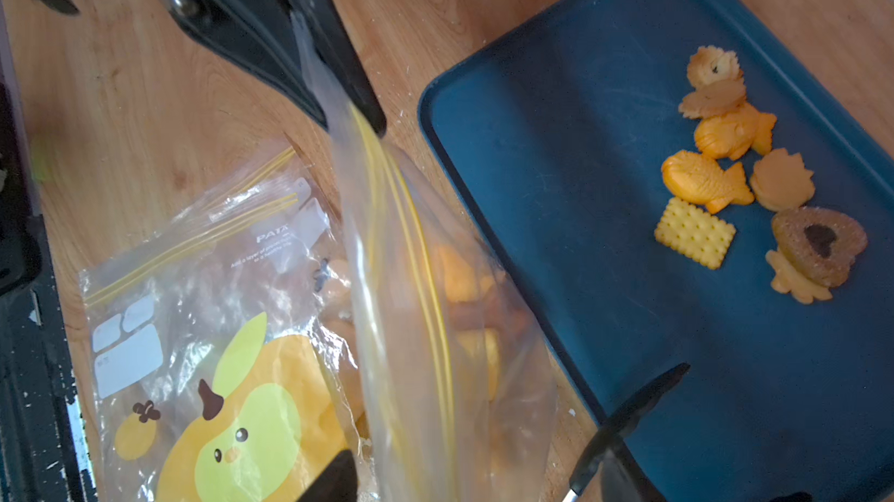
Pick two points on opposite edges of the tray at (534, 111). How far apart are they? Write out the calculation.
True size ≈ 27.7 cm
Opposite edges: (569, 380), (852, 118)
Apparent size = sqrt((852 - 569)^2 + (380 - 118)^2) = 386 px
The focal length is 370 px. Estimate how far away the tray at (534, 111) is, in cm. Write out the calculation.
Depth = focal length * true size / apparent size = 370 * 27.7 / 386 = 26.6 cm
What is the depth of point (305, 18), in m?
0.10
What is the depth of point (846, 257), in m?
0.23
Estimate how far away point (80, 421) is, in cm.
27.0
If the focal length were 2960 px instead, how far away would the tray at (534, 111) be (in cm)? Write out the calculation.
Depth = focal length * true size / apparent size = 2960 * 27.7 / 386 = 212.4 cm
